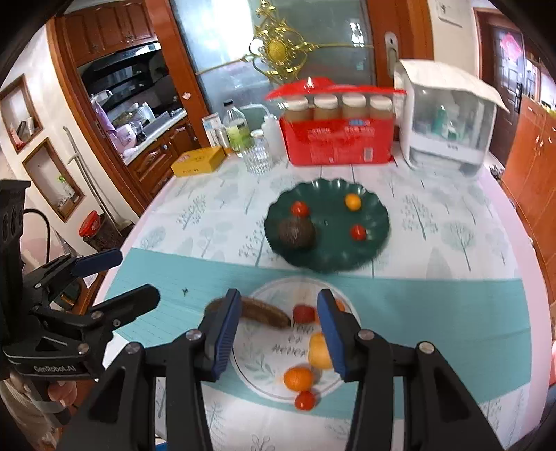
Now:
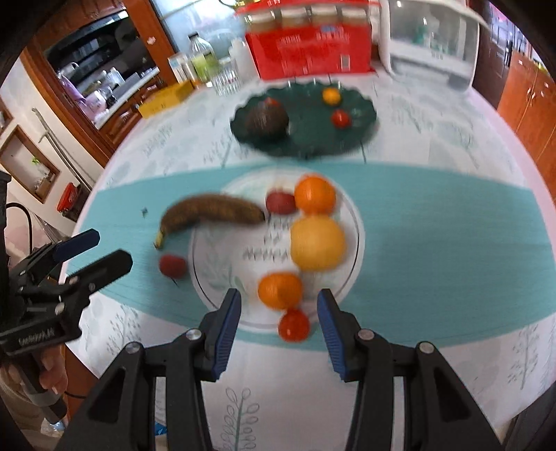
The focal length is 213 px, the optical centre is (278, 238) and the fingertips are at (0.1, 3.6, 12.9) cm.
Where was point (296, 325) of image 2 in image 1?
[307, 401]
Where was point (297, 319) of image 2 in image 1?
[308, 397]
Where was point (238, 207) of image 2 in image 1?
[271, 314]
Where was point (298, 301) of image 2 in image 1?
[310, 385]
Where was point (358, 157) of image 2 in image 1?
[367, 271]
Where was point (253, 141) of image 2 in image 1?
[283, 249]
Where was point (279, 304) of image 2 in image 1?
[297, 388]
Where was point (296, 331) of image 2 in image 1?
[307, 404]
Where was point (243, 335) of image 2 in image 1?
[266, 402]
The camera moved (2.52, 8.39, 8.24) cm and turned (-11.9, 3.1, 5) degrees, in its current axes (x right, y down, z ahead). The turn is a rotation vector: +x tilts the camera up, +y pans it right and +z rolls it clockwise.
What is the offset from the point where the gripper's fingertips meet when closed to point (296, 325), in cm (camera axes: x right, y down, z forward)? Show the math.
In image 1: (307, 401)
Lens distortion: too large to triangulate
Estimated depth ≈ 16.8 cm
Right of the camera ≈ 1.5 cm
Down from the camera ≈ 7.3 cm
From the fingertips = (right, down, depth) − fingertips = (1.5, 7.3, 16.8) − (0.1, 3.6, 12.9) = (1.4, 3.7, 3.9) cm
If I closed now, would that point be between the fingertips? no
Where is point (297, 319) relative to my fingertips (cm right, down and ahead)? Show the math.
In image 1: (308, 397)
Lens distortion: too large to triangulate
Estimated depth ≈ 17.0 cm
Right of the camera ≈ 1.6 cm
Down from the camera ≈ 6.8 cm
From the fingertips = (right, down, depth) − fingertips = (1.6, 6.8, 17.0) − (0.1, 3.6, 12.9) = (1.5, 3.2, 4.1) cm
If I closed now, would that point be between the fingertips? no
